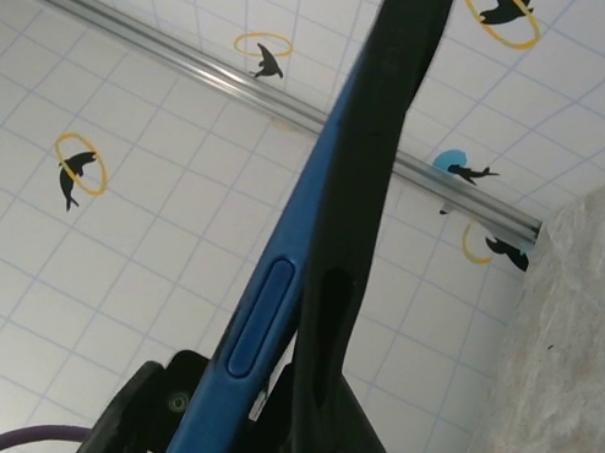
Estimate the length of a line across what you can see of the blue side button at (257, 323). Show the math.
Physical span ≈ 1.7 cm
Edges: (234, 376), (287, 261)
Apparent span = √((287 − 234)² + (376 − 261)²) = 127 px
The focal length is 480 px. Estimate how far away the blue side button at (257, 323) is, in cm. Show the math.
Distance from the camera = focal length × physical span ÷ apparent span = 480 × 1.7 ÷ 127 = 6.4 cm
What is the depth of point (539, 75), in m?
0.515
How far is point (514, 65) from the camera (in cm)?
51.9
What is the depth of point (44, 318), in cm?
65.6
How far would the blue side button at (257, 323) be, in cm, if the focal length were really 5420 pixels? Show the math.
Distance from the camera = focal length × physical span ÷ apparent span = 5420 × 1.7 ÷ 127 = 72.6 cm
